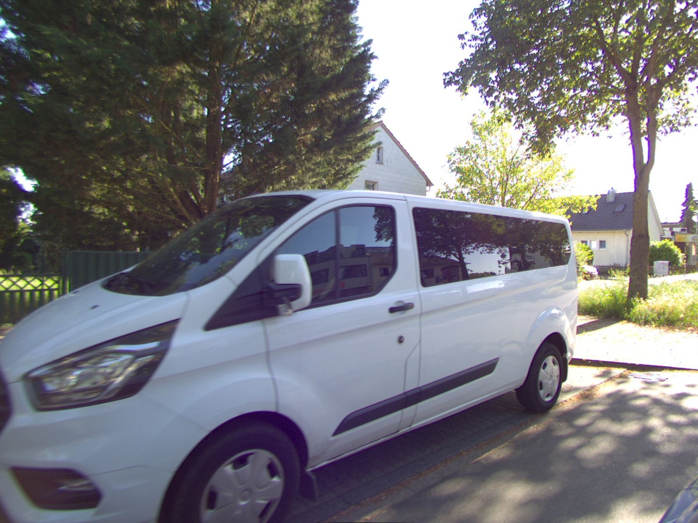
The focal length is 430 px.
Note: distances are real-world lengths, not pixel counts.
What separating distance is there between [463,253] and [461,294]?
306 mm

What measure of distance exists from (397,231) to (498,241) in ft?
3.78

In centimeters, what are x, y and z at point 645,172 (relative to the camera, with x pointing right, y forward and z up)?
(742, 1056, 214)

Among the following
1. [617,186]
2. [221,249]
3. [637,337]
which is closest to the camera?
[221,249]

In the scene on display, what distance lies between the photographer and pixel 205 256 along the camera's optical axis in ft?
7.94

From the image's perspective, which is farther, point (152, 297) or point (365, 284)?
point (365, 284)

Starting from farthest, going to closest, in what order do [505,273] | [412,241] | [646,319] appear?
[646,319] > [505,273] > [412,241]

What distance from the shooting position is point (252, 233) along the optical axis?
2.47m

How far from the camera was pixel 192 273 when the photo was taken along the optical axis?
93.1 inches

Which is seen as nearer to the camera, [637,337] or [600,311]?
[637,337]

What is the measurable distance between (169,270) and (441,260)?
6.05ft

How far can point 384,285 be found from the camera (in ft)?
9.06

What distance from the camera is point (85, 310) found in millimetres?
2289

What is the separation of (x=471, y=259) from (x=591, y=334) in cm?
535

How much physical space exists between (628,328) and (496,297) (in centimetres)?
629

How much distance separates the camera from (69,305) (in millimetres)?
2450

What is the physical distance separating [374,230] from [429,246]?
0.42 m

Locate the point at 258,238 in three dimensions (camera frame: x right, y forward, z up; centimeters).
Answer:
(-51, 248, 12)

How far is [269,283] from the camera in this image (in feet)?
7.64

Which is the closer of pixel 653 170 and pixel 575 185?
pixel 653 170

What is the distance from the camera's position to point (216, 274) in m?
2.32

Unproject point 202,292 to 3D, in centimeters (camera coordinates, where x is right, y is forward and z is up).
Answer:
(-73, 219, -15)

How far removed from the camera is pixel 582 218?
38.0 m
